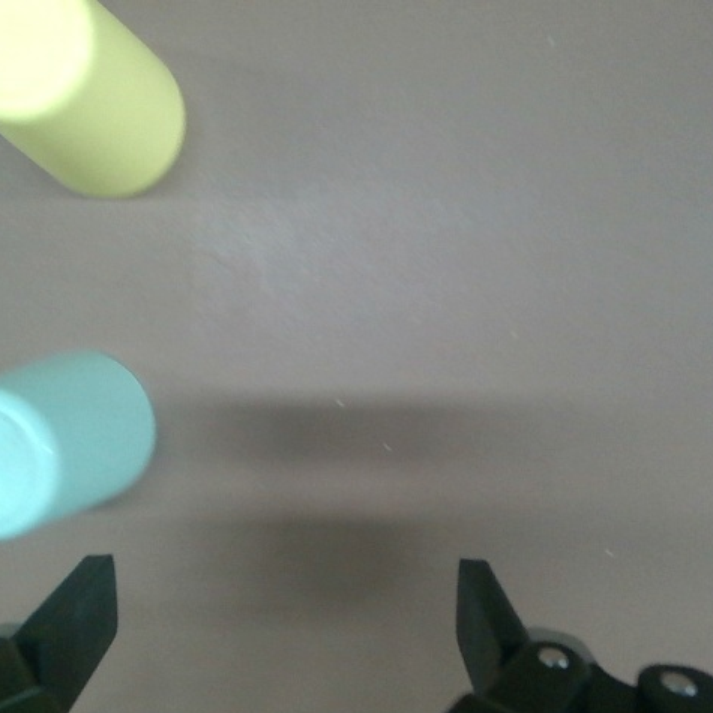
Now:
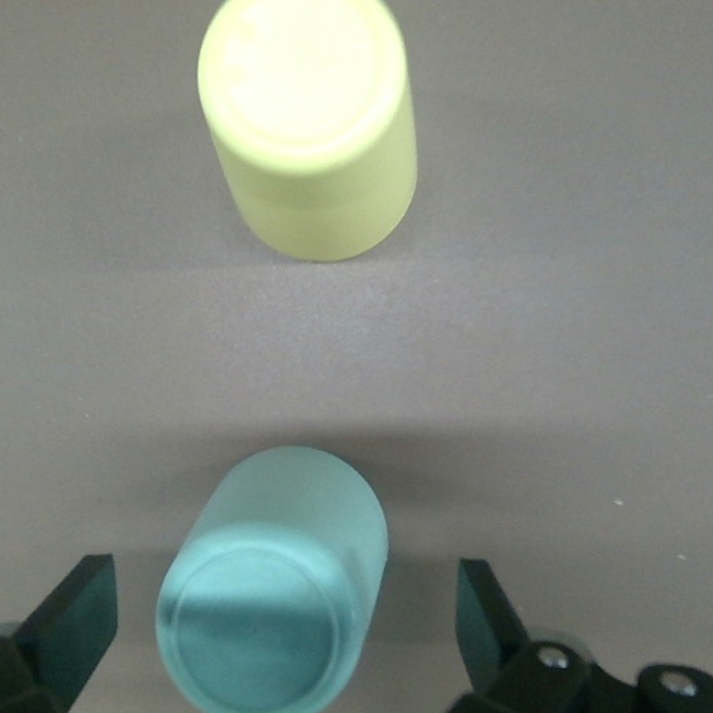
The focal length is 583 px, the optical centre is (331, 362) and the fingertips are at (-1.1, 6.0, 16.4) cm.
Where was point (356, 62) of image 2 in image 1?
[53, 34]
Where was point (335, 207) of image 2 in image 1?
[75, 152]
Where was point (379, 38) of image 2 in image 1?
[66, 11]
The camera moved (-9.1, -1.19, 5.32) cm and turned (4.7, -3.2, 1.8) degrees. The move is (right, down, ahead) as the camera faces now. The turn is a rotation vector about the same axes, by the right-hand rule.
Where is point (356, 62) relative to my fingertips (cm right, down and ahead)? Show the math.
In image 1: (53, 34)
Lens distortion: small
Corrected for the turn = (53, 34) rotated by (-4.7, 3.2, -1.8) degrees = (93, 109)
Disparity in x = 93 − 356 = -263 px
Pixels from centre = 93 − 331 = -238 px
Depth = (focal length × move right − pixels from centre × move ahead) / disparity = (583 × (-9.1) − (-238) × 5.32) / (-263) = (-5305.3 − (-1266.16)) / (-263) = -4039.14 / (-263) = 15.4 cm
Right of the camera = (x − centre x) × depth / focal length = (356 − 331) × 15.4 / 583 = 0.7 cm
Down from the camera = (y − centre y) × depth / focal length = (62 − 362) × 15.4 / 583 = -7.9 cm
From the fingertips = (right, down, depth) − fingertips = (0.7, -7.9, 15.4) − (-1.1, 6.0, 16.4) = (1.8, -13.9, -1.0) cm
Would the fingertips close on that exact spot? no
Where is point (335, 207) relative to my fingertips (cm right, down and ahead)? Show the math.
In image 1: (75, 152)
Lens distortion: small
Corrected for the turn = (75, 152) rotated by (-4.7, 3.2, -1.8) degrees = (113, 216)
Disparity in x = 113 − 335 = -222 px
Pixels from centre = 113 − 331 = -218 px
Depth = (focal length × move right − pixels from centre × move ahead) / disparity = (583 × (-9.1) − (-218) × 5.32) / (-222) = (-5305.3 − (-1159.76)) / (-222) = -4145.54 / (-222) = 18.7 cm
Right of the camera = (x − centre x) × depth / focal length = (335 − 331) × 18.7 / 583 = 0.1 cm
Down from the camera = (y − centre y) × depth / focal length = (207 − 362) × 18.7 / 583 = -5.0 cm
From the fingertips = (right, down, depth) − fingertips = (0.1, -5.0, 18.7) − (-1.1, 6.0, 16.4) = (1.2, -11.0, 2.3) cm
Would the fingertips close on that exact spot? no
